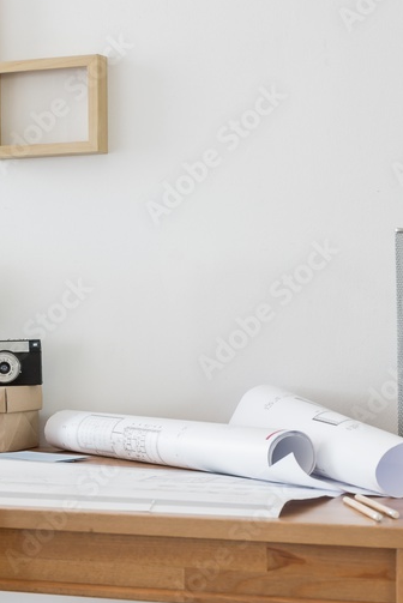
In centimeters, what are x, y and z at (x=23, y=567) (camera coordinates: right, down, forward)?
(-20, 29, 131)

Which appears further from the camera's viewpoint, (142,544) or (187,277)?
(187,277)

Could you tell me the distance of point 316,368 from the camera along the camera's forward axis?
1.85 metres

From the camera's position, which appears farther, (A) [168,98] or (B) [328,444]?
(A) [168,98]

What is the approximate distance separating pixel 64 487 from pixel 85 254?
0.69m

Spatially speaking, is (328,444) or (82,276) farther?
(82,276)

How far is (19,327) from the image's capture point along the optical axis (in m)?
2.02

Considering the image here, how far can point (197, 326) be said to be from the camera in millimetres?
1917

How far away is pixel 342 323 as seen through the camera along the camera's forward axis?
1.84 m

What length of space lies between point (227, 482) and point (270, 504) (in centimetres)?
16

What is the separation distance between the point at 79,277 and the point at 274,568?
2.89ft

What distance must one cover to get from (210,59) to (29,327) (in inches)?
21.0

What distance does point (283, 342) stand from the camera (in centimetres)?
187

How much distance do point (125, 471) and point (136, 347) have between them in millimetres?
470

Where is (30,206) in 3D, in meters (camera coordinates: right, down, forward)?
(-0.29, -0.16, 2.03)

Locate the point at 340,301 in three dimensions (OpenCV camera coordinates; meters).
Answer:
(0.21, 0.00, 1.84)

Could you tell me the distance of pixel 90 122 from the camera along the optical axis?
1.94 metres

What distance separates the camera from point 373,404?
5.97ft

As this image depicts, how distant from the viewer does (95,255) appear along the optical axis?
198 cm

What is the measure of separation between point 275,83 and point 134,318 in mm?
433

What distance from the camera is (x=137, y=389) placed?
1.95 metres
